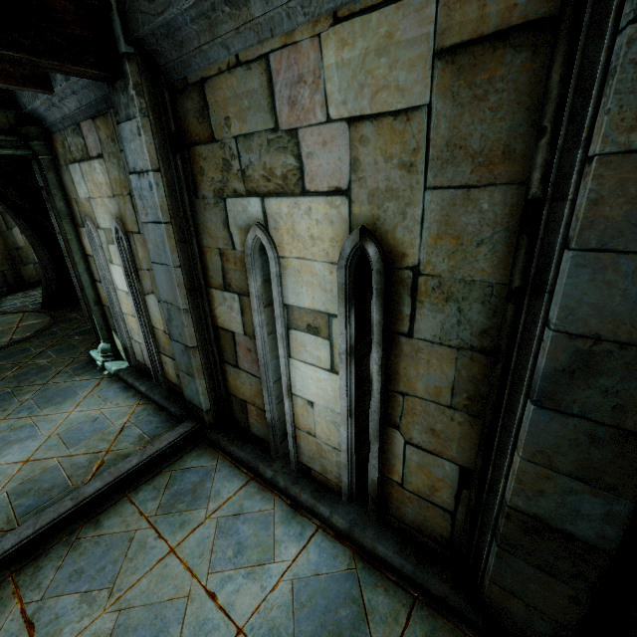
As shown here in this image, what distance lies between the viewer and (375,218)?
6.43 feet

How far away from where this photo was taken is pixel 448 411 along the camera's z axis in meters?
2.09

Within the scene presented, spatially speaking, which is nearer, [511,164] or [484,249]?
[511,164]

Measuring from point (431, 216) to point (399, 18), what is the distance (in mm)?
947

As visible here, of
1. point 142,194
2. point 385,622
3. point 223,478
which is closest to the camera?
point 385,622

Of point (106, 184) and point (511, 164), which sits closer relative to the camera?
point (511, 164)

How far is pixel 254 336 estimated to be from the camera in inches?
124

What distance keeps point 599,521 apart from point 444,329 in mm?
1164

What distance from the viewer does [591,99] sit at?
3.92 feet

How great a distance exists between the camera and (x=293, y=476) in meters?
3.35

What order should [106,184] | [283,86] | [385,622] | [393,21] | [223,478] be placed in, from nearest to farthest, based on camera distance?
1. [393,21]
2. [283,86]
3. [385,622]
4. [223,478]
5. [106,184]

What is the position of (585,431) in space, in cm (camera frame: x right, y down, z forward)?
(123, 52, 146)

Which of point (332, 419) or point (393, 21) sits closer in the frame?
point (393, 21)

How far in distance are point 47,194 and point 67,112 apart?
67.0 inches

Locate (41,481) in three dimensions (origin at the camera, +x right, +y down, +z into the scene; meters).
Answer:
(-3.15, 1.85, 3.62)

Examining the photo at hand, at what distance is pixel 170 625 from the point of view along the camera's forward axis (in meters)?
2.35

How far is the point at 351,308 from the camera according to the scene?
2.30m

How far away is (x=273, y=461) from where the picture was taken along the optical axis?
3.55m

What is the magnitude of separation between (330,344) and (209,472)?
7.58 ft

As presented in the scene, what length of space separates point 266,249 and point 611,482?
246cm

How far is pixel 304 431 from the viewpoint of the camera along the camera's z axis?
3160 millimetres

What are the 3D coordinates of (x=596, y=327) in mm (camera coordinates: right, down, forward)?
(1146, 39, 1312)

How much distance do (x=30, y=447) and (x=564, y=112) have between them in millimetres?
6048
